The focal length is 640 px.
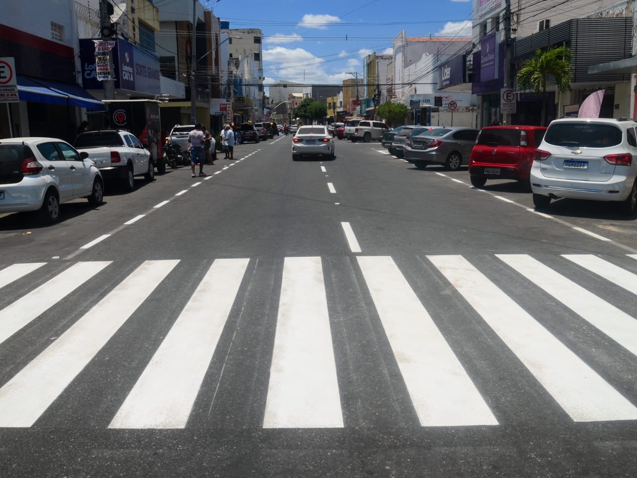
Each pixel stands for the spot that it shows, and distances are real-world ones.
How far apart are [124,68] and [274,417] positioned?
90.7 feet

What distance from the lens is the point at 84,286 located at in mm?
7204

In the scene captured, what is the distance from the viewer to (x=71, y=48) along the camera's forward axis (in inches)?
1048

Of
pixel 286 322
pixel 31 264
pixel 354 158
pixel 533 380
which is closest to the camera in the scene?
pixel 533 380

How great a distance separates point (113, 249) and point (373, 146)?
39.6 m

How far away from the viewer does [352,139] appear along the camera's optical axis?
57.7m

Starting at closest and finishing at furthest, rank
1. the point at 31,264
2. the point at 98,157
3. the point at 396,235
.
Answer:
1. the point at 31,264
2. the point at 396,235
3. the point at 98,157

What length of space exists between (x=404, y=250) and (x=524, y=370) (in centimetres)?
432

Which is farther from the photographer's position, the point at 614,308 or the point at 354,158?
the point at 354,158

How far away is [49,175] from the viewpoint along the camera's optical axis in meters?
12.0

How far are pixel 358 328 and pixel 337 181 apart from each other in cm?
1362

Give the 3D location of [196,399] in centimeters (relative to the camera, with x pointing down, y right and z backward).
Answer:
(107, -82, -429)

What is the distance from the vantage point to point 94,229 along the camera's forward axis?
11274 millimetres

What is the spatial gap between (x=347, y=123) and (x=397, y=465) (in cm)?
6291

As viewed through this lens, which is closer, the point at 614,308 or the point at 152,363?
the point at 152,363

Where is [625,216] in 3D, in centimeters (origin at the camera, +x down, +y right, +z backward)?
(-42, 577, -1228)

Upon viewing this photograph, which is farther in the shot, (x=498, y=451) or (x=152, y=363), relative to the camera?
(x=152, y=363)

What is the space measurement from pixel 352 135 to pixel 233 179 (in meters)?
37.7

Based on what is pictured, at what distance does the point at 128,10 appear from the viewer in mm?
35462

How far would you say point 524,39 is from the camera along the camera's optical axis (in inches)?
1261

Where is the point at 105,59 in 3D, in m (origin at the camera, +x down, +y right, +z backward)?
(-6.38, -7.54, -22.62)

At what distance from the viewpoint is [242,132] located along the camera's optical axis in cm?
5677

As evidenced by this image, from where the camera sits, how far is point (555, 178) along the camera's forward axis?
12439 millimetres
